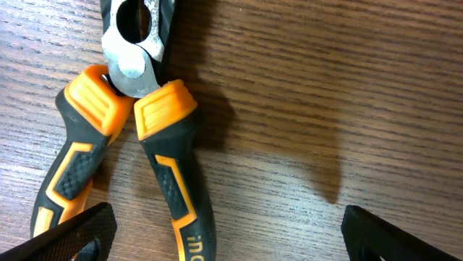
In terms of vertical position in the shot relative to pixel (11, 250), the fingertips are further up.
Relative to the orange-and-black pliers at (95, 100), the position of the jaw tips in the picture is lower.
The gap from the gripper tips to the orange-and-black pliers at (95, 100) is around 0.06 m.
